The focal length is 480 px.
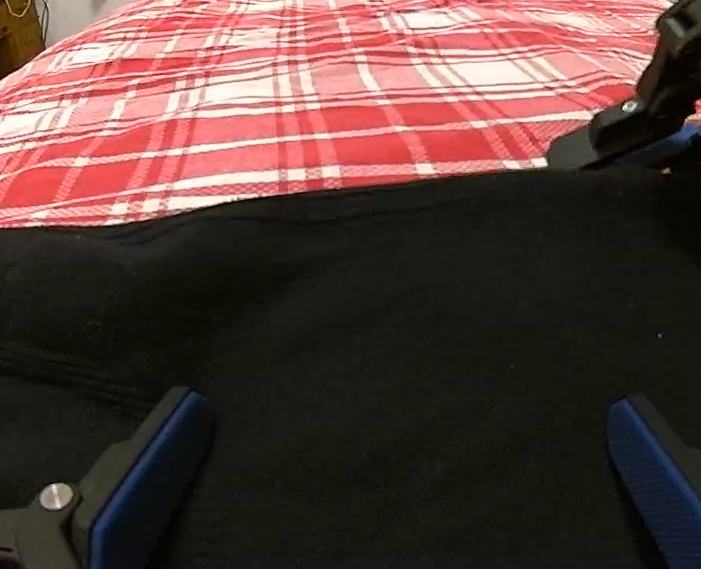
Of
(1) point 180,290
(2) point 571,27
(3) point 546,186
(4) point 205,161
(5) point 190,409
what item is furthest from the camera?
(2) point 571,27

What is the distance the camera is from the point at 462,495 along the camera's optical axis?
0.091m

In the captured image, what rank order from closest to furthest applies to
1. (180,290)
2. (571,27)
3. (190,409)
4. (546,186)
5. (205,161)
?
1. (190,409)
2. (180,290)
3. (546,186)
4. (205,161)
5. (571,27)

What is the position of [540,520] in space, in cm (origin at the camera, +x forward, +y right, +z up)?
(8.5, 3.8, -4.9)

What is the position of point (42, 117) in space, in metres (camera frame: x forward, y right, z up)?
(0.253, -0.204, 0.104)

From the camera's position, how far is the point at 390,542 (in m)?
0.085

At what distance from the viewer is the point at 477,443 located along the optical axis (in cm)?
9.7

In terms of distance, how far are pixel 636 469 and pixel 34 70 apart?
0.510m

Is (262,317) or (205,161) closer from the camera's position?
(262,317)

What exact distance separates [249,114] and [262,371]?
165 mm

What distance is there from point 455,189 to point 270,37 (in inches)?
11.87

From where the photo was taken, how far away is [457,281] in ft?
0.416

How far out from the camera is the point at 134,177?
0.617 feet

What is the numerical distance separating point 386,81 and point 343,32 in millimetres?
134

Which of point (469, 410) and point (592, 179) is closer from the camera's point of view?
point (469, 410)

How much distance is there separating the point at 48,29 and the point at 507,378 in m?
2.504

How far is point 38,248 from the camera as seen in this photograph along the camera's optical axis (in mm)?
115

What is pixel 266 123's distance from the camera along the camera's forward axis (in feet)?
0.735

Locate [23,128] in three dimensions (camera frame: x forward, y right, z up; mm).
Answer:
(241, -210, 94)

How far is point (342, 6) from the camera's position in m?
0.457

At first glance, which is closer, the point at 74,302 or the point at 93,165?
the point at 74,302

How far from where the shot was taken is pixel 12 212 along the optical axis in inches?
6.57

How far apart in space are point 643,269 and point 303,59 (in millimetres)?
263
